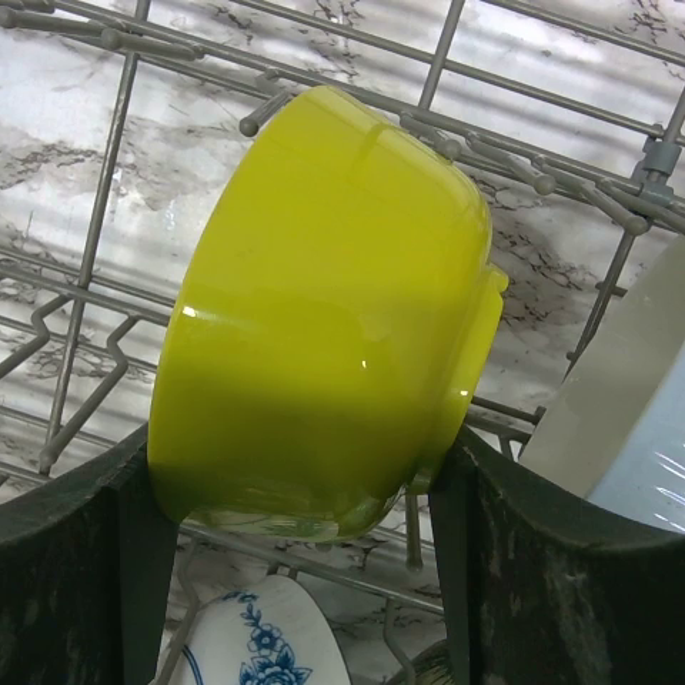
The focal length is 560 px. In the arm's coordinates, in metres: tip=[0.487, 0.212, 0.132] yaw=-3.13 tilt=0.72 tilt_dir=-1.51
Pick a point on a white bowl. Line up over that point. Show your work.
White bowl: pixel (662, 428)
Where the gripper would land: (313, 420)
Error right in the picture ≈ 0.067 m
Error up in the picture ≈ 0.010 m
Picture right, in the arm's axes = (cos(yaw), sin(yaw)) = (cos(-3.13), sin(-3.13)) = (-1.000, -0.012)
Picture up, in the arm's axes = (-sin(yaw), cos(yaw)) = (0.012, -1.000)
Move = error right * picture right + error up * picture up = 0.067 * (-1.000, -0.012) + 0.010 * (0.012, -1.000) = (-0.067, -0.011) m
New position = tip + move = (0.487, 0.212) + (-0.067, -0.011) = (0.420, 0.201) m
Distance to move = sqrt((-0.067)^2 + (-0.011)^2) = 0.068 m
Lined up already (within 0.02 m)? 0.068 >= 0.02, so no
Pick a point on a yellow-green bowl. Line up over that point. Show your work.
Yellow-green bowl: pixel (333, 327)
Where the gripper would land: (313, 420)
Error right in the picture ≈ 0.008 m
Error up in the picture ≈ 0.030 m
Picture right, in the arm's axes = (cos(yaw), sin(yaw)) = (cos(-3.13), sin(-3.13)) = (-1.000, -0.012)
Picture up, in the arm's axes = (-sin(yaw), cos(yaw)) = (0.012, -1.000)
Move = error right * picture right + error up * picture up = 0.008 * (-1.000, -0.012) + 0.030 * (0.012, -1.000) = (-0.008, -0.030) m
New position = tip + move = (0.487, 0.212) + (-0.008, -0.030) = (0.479, 0.182) m
Distance to move = sqrt((-0.008)^2 + (-0.030)^2) = 0.031 m
Lined up already (within 0.02 m)? 0.031 >= 0.02, so no
